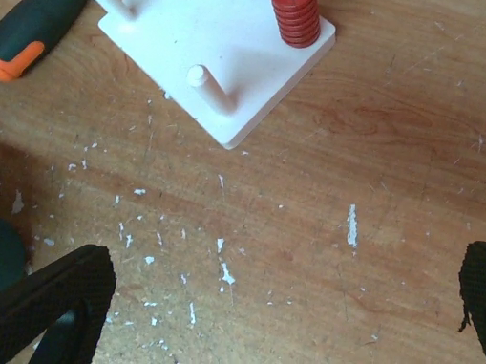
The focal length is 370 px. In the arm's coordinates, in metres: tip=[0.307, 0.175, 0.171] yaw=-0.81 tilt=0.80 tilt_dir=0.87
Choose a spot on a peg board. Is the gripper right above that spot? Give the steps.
Peg board: at (224, 39)
Where the gripper would land: (318, 259)
Offset right in the image ≈ -0.066 m
Offset up in the image ≈ 0.160 m
Image right, in the arm's axes = (cos(yaw), sin(yaw)) = (cos(-0.81), sin(-0.81)) = (0.689, -0.724)
Image up, in the arm's axes = (-sin(yaw), cos(yaw)) = (0.724, 0.689)
Move = offset right × image right + offset up × image up = -0.066 × (0.689, -0.724) + 0.160 × (0.724, 0.689) = (0.070, 0.158) m
New position = tip + move = (0.307, 0.175) + (0.070, 0.158) = (0.377, 0.333) m
Length of the move = √(0.070² + 0.158²) = 0.173 m
Lined up (within 0.02 m)? 0.173 ≥ 0.02, so no
